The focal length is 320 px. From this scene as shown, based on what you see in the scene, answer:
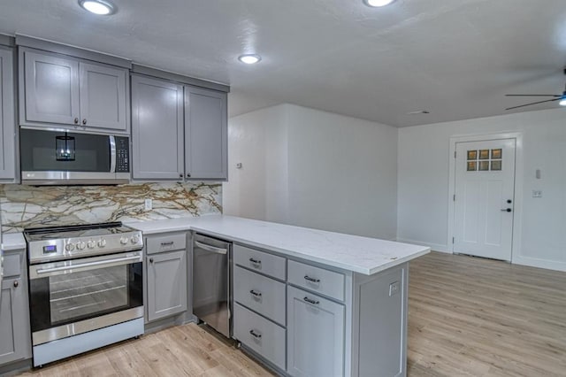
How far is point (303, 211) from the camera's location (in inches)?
178

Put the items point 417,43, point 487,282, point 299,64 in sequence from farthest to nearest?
point 487,282, point 299,64, point 417,43

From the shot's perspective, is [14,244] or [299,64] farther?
[299,64]

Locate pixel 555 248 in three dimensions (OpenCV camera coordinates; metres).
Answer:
(3.96, 0.87, 4.71)

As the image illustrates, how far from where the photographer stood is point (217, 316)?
8.73ft

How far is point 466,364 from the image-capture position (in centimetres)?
236

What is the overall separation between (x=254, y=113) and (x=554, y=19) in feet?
11.6

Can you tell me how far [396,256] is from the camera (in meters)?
1.82

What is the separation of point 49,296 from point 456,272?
15.6ft

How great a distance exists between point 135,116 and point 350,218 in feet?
11.8

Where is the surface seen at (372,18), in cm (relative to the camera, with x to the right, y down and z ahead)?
(56, -106, 202)

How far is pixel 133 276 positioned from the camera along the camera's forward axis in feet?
8.48

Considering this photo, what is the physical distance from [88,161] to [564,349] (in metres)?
4.08

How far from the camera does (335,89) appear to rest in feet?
11.9

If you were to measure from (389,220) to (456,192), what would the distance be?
1274 mm

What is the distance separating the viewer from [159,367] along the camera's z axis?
228cm

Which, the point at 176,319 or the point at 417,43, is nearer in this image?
the point at 417,43

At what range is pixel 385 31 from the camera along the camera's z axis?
2203 mm

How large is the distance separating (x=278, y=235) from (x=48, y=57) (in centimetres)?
214

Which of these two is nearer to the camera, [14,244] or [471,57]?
[14,244]

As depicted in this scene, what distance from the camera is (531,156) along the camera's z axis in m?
4.92

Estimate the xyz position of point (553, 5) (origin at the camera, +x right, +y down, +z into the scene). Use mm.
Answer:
(1560, -1055, 1872)

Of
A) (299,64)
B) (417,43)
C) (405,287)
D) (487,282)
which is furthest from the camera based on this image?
(487,282)
